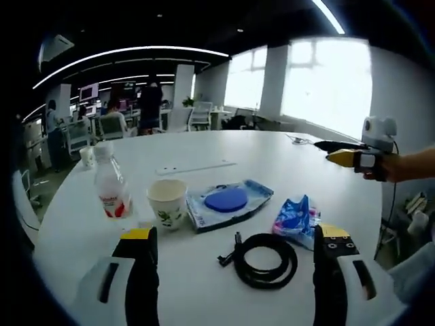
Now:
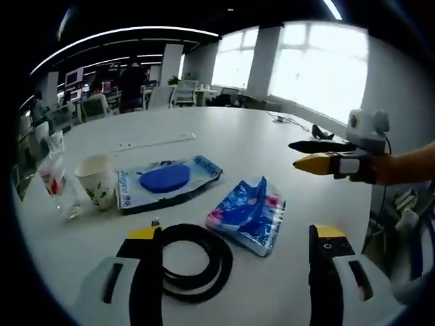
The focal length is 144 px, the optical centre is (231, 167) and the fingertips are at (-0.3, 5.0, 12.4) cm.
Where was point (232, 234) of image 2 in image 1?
[294, 238]
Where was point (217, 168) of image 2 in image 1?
[268, 190]
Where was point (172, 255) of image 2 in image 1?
[255, 257]
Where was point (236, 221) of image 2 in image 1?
[295, 229]
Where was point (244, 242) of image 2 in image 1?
[304, 242]
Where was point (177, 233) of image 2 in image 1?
[256, 241]
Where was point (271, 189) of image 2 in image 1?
[311, 204]
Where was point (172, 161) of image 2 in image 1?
[226, 185]
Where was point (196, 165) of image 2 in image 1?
[248, 188]
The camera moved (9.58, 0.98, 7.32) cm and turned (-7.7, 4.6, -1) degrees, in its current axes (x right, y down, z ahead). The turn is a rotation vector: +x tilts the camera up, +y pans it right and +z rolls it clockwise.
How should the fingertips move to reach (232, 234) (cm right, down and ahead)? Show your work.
Match in image 1: (294, 238)
Lens distortion: too large to triangulate
Estimated depth ≈ 18.0 cm
Right of the camera ≈ 0.1 cm
Down from the camera ≈ 9.1 cm
From the fingertips = (right, down, depth) - fingertips = (0.1, 9.1, 18.0) - (-0.3, 5.0, 12.4) = (0.4, 4.1, 5.6) cm
Between the fingers? no
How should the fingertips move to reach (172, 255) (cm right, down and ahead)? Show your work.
Match in image 1: (255, 257)
Lens distortion: too large to triangulate
Estimated depth ≈ 15.2 cm
Right of the camera ≈ -7.6 cm
Down from the camera ≈ 11.5 cm
From the fingertips = (right, down, depth) - fingertips = (-7.6, 11.5, 15.2) - (-0.3, 5.0, 12.4) = (-7.3, 6.5, 2.8) cm
Between the fingers? no
